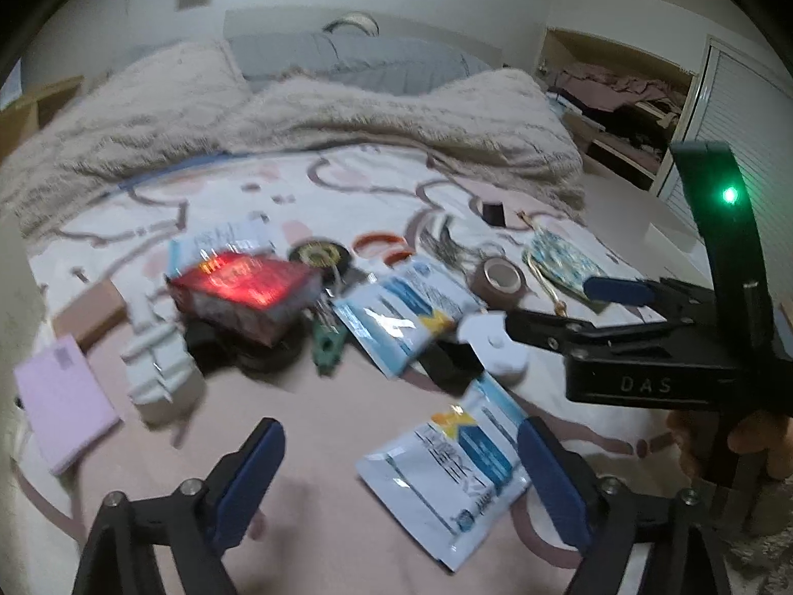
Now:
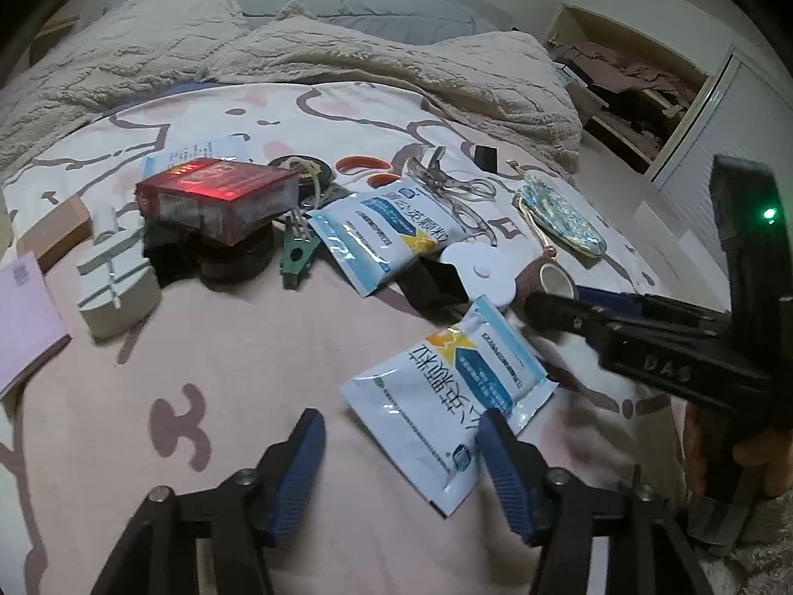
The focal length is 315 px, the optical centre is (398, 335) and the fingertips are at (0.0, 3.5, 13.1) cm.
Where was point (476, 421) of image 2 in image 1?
[478, 488]
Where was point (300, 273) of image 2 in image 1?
[332, 363]
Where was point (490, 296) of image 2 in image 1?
[502, 364]
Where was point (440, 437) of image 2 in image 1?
[445, 504]
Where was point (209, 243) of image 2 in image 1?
[247, 340]
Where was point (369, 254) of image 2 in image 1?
[392, 339]
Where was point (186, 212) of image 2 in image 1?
[222, 311]
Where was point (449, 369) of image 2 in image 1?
[451, 444]
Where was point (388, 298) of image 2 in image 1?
[412, 379]
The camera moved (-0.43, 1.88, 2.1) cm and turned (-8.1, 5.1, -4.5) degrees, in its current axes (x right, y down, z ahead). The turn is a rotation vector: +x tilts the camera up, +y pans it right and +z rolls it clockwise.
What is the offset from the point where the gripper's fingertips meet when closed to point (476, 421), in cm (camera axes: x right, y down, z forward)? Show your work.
Same point in image 1: (478, 488)
Lens distortion: too large to triangulate
Depth ≈ 13.1 cm
Right of the camera ≈ 3.4 cm
Down from the camera ≈ 3.7 cm
From the fingertips = (right, down, depth) - fingertips = (3.4, 3.7, 13.1) - (0.0, 3.5, 13.1) = (3.4, 0.2, 0.0) cm
If I closed now, would that point be between the fingertips? maybe
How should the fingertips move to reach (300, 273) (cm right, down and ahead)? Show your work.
Same point in image 1: (332, 363)
Lens distortion: too large to triangulate
Depth ≈ 15.4 cm
Right of the camera ≈ -5.1 cm
Down from the camera ≈ -3.2 cm
From the fingertips = (right, down, depth) - fingertips = (-5.1, -3.2, 15.4) - (0.0, 3.5, 13.1) = (-5.1, -6.7, 2.3) cm
If I closed now, would that point be between the fingertips? no
